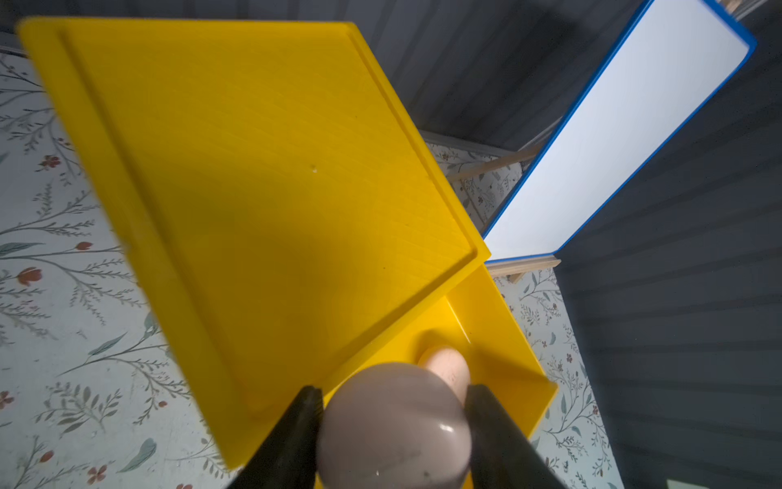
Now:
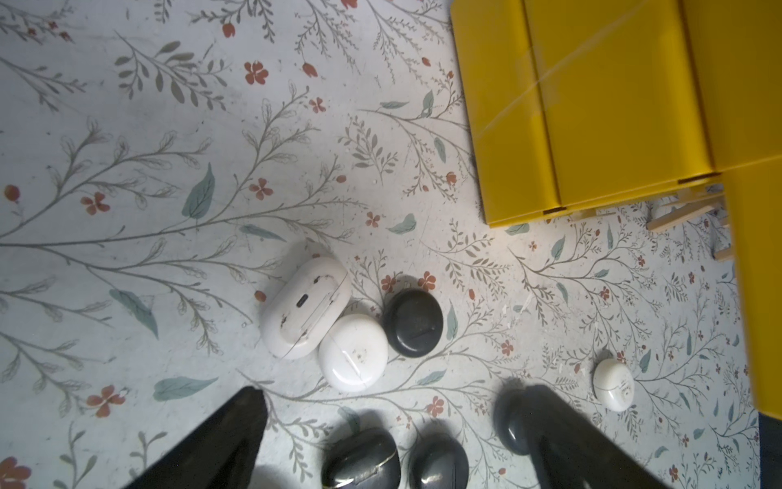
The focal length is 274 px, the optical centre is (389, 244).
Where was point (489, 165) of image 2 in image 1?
hidden
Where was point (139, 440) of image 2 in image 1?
out of view
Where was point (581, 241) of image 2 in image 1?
hidden
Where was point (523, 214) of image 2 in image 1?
hidden
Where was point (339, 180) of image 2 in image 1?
[44, 460]
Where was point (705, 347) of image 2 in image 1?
hidden
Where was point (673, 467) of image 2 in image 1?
out of view
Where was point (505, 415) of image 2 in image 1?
out of view
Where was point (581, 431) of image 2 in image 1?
on the gripper
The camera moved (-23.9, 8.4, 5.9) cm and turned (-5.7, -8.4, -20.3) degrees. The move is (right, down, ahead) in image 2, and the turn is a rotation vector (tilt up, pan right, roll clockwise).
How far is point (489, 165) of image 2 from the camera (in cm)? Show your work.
In image 1: hidden, so can't triangulate
Estimated depth ≈ 24.1 cm
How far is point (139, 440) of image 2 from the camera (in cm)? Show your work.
In image 1: out of view, so can't triangulate
Estimated depth ≈ 15.4 cm
